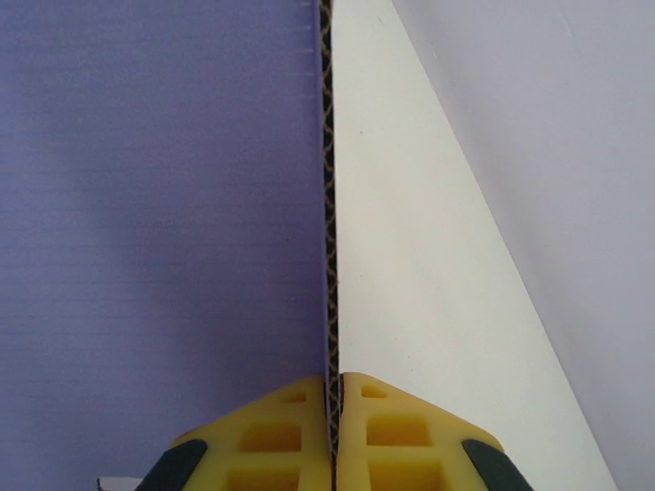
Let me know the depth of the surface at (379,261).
277 millimeters.

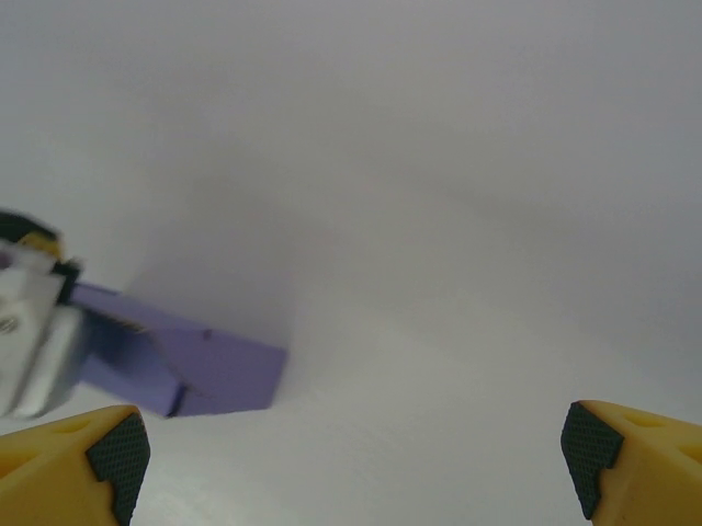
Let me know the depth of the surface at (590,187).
286 millimeters.

